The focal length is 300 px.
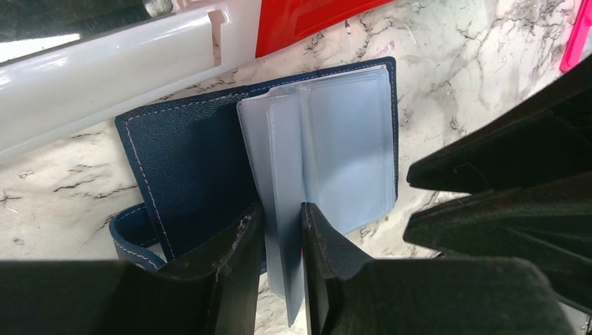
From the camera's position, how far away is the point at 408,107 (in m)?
0.217

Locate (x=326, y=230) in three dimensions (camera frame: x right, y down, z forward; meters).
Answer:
(0.009, 0.020, 0.103)

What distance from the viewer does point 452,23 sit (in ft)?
0.727

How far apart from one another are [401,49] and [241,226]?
0.536ft

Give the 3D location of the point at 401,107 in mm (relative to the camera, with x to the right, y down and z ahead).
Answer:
(72, -45, 212)

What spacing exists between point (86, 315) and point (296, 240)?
0.388ft

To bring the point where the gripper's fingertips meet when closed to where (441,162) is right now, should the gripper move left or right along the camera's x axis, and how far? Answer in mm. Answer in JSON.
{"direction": "right", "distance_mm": 73}

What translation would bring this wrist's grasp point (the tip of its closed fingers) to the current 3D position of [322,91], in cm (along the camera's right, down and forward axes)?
(1.9, -6.1, 1.0)

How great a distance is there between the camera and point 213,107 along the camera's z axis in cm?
14.2

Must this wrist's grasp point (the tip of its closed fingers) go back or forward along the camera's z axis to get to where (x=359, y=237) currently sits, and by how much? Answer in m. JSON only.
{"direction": "forward", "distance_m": 0.073}

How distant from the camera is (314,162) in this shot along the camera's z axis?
16.6cm

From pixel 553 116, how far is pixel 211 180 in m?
0.145

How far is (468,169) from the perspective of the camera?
13.9 cm

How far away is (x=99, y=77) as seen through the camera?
8.5 cm

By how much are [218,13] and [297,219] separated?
0.300ft

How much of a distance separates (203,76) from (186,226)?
74 mm

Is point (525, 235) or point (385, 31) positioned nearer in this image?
point (525, 235)

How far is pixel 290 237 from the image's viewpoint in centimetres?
14.2

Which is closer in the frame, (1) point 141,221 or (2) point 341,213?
(1) point 141,221

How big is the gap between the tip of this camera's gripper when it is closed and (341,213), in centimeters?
5.2

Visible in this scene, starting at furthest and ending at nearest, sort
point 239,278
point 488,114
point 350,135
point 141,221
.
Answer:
point 488,114, point 350,135, point 141,221, point 239,278

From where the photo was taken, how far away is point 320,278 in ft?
0.216

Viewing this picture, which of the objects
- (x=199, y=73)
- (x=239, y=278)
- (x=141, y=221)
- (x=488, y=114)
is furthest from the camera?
(x=488, y=114)

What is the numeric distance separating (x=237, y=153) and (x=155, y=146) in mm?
38

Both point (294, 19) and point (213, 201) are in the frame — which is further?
point (213, 201)

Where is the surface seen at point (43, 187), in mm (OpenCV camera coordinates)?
(-99, 6, 116)

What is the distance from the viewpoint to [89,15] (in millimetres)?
109
